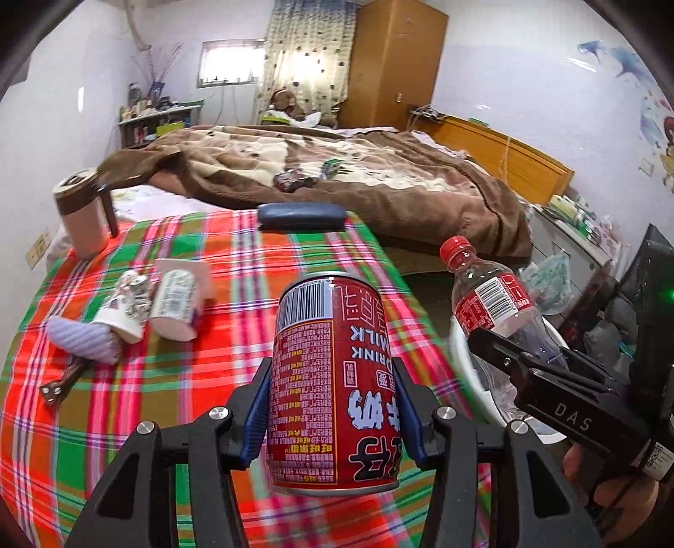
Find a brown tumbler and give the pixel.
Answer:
(80,214)

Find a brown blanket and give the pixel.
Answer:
(358,177)

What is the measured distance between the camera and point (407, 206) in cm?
67.6

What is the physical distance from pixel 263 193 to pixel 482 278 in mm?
551

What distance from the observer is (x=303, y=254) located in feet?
1.105

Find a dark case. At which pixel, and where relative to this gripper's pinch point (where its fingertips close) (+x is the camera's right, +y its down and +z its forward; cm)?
(301, 216), offset (-4.9, -15.5, 24.8)

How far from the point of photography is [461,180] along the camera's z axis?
3.136 ft

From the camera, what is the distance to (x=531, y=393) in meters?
0.083

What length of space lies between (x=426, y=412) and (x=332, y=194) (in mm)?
640

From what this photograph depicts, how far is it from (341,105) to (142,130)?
1.905 m

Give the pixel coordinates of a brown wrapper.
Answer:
(58, 383)

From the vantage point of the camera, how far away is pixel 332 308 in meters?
0.097

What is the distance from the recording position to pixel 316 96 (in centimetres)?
198.0

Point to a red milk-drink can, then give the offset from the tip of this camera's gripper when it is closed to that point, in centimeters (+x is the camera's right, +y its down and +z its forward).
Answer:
(332, 380), offset (0.0, -0.7, -4.7)

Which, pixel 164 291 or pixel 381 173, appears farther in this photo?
pixel 381 173

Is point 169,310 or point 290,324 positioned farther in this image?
point 169,310

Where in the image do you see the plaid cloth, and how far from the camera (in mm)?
(253, 274), 296 mm

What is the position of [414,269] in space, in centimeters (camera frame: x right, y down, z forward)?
(25.6, -8.4, 79.6)

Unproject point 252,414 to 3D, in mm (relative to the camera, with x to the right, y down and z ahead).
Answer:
(-27, 39, 77)

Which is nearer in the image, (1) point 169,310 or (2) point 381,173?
(1) point 169,310

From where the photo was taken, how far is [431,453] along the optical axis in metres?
0.063

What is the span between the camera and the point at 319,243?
36.3 centimetres

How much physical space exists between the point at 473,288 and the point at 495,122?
1793 millimetres
